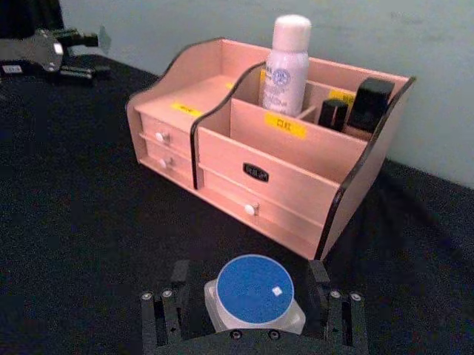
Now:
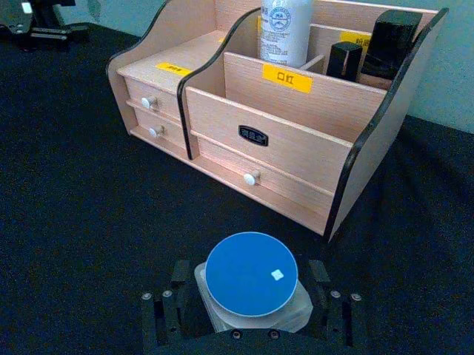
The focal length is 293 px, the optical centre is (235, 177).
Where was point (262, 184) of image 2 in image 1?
[261, 215]
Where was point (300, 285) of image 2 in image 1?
[295, 302]
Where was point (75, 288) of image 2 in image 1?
[91, 302]
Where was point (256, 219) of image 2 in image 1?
[254, 245]
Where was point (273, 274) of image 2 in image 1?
[274, 290]
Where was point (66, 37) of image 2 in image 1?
[91, 76]
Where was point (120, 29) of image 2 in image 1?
[127, 63]
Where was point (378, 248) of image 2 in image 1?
[359, 274]
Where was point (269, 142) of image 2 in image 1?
[270, 179]
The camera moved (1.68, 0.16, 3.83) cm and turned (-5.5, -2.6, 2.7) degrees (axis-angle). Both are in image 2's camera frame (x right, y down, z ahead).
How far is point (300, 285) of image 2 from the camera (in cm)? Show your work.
Match in image 1: (295, 302)
Lens distortion: small
Corrected for the turn = (295, 302) rotated by (5.5, 2.6, -2.7) degrees = (312, 268)
Disparity in y = 268 − 285 = -17 px
Pixels from centre = 268 − 177 = 91 px
Depth = (focal length × move down − pixels from centre × move ahead) / disparity = (293 × 0.16 − 91 × 3.83) / (-17) = (46.88 − 348.53) / (-17) = -301.65 / (-17) = 17.7 cm
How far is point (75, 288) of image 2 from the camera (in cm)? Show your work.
Match in image 1: (91, 302)
Lens distortion: small
Corrected for the turn = (91, 302) rotated by (5.5, 2.6, -2.7) degrees = (117, 274)
Disparity in x = 117 − 75 = 42 px
Pixels from centre = 117 − 235 = -118 px
Depth = (focal length × move right − pixels from centre × move ahead) / disparity = (293 × 1.68 − (-118) × 3.83) / 42 = (492.24 − (-451.94)) / 42 = 944.18 / 42 = 22.5 cm
